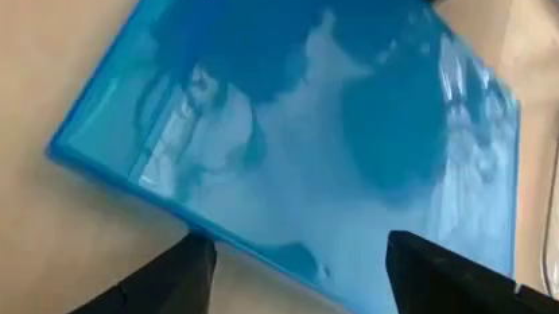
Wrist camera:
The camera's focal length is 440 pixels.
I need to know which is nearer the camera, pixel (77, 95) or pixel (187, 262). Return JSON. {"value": "pixel (187, 262)"}
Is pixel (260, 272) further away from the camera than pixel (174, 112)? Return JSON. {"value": true}
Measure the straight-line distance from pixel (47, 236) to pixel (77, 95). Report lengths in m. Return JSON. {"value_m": 0.039}
